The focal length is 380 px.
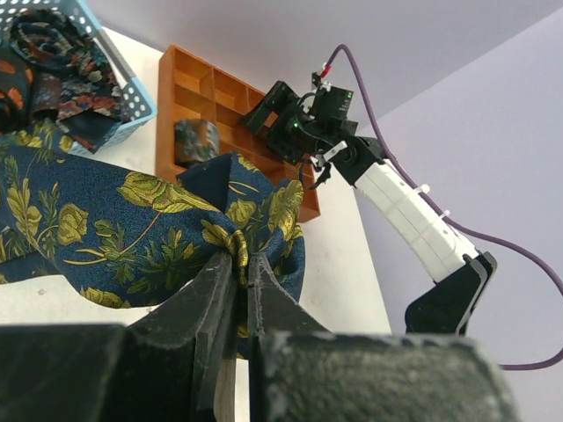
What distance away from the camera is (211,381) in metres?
0.071

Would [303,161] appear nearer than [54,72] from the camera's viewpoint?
No

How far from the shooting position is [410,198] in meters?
0.522

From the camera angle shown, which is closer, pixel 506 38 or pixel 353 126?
pixel 353 126

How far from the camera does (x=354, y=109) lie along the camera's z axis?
102.0 centimetres

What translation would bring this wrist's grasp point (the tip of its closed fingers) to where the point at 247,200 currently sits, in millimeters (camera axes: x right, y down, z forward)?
(1, -24, 16)

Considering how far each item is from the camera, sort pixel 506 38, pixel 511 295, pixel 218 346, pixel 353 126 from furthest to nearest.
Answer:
pixel 506 38 > pixel 511 295 > pixel 353 126 > pixel 218 346

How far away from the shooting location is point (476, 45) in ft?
2.867

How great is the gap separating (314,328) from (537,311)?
86.2 cm

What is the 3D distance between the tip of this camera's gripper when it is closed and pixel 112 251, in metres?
0.049

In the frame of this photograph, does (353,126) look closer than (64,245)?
No

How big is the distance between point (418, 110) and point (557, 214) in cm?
40.1

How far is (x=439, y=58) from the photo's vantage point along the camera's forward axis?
891mm

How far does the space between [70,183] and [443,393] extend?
6.04 inches

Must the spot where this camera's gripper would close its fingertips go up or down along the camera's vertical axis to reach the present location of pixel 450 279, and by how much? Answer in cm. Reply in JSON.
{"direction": "down", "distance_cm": 6.5}

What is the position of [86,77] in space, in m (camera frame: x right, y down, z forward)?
(-0.271, -0.185, 0.511)

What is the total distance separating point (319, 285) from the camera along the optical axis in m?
0.776

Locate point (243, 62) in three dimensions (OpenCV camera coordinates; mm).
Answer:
(-80, -306, 786)

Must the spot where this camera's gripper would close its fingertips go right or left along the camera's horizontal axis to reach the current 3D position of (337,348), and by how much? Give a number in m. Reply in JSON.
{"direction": "right", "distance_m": 0.020}

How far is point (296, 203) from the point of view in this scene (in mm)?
159

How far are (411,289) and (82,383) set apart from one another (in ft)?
3.228

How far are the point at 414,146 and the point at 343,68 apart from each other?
28.6 centimetres

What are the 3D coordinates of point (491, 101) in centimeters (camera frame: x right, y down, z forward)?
(47.0, -24.6, 88.6)

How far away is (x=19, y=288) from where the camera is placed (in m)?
0.404

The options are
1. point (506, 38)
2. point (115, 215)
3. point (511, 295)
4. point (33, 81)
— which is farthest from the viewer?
point (506, 38)

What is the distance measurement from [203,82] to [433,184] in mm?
591

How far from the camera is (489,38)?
0.862 metres
